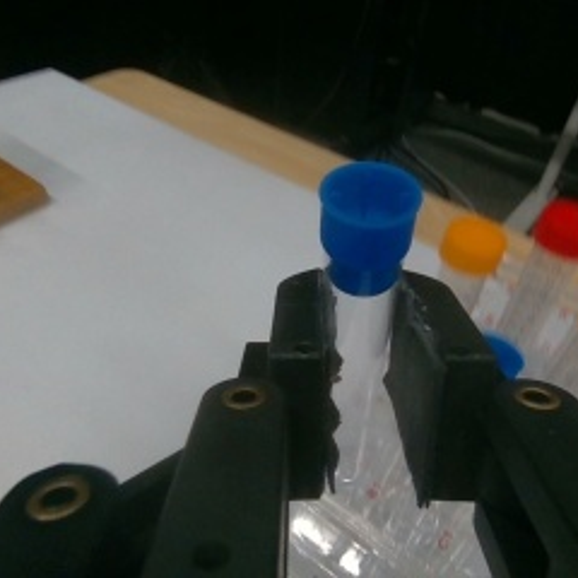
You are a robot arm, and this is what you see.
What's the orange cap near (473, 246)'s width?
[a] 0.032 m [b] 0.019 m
[b] 0.019 m
